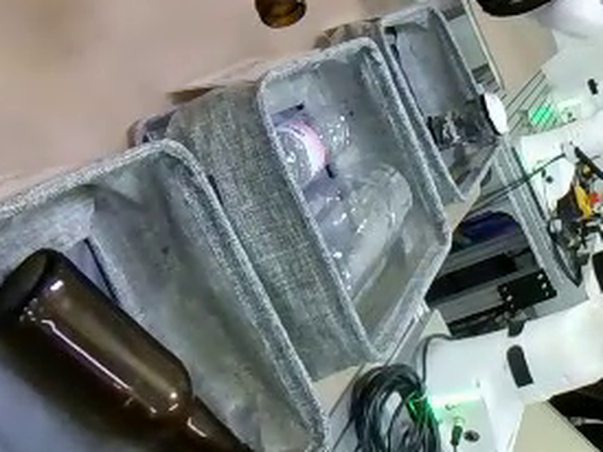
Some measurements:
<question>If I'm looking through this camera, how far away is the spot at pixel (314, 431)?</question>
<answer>About 50.0 cm from the camera.</answer>
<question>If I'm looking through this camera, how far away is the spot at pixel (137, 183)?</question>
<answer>About 49.0 cm from the camera.</answer>
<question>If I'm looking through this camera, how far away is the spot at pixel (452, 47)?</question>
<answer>About 104.9 cm from the camera.</answer>
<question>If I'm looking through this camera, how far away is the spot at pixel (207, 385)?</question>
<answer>About 51.6 cm from the camera.</answer>
